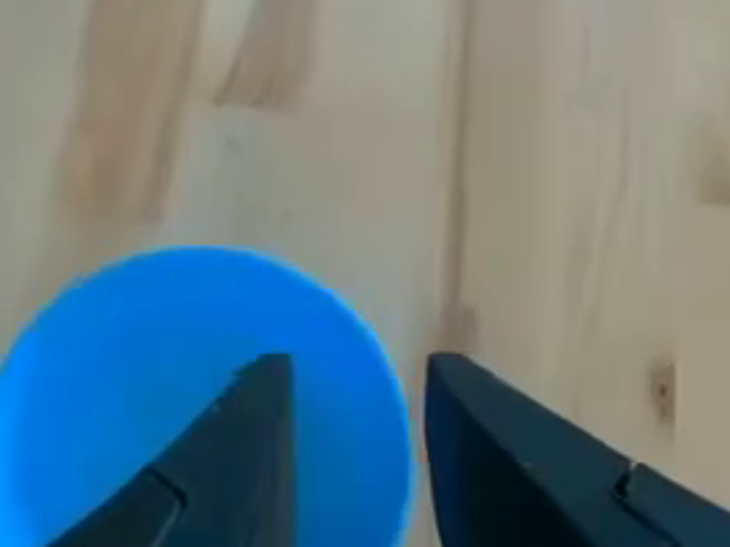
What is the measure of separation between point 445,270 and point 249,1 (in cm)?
12.7

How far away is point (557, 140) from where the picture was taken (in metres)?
0.318

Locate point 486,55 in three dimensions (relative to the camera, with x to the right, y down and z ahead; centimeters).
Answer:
(4.4, -8.0, 32.8)

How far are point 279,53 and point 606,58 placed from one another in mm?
119

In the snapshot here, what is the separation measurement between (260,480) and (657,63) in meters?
0.296

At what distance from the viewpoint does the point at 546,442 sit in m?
0.082

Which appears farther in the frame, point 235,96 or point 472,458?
point 235,96

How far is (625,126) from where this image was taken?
12.63 inches

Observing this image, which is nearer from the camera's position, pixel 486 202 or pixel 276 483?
pixel 276 483

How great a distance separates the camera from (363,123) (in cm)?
31.7

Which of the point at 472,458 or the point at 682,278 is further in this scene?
the point at 682,278

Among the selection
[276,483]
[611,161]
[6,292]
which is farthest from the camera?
[611,161]

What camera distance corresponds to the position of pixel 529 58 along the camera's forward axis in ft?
1.076

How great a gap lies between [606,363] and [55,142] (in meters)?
0.204

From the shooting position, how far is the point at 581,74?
32.7 centimetres

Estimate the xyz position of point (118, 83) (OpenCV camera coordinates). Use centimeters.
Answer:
(-9.1, -7.0, 31.8)

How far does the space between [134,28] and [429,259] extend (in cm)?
14.0

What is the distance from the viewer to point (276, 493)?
79mm

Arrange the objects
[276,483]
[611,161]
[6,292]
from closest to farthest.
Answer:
[276,483], [6,292], [611,161]

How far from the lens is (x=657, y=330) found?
299 millimetres

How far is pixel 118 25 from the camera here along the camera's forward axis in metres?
0.325

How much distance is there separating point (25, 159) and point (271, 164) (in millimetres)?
88

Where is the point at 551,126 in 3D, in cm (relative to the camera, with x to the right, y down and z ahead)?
(6.5, -5.2, 32.0)
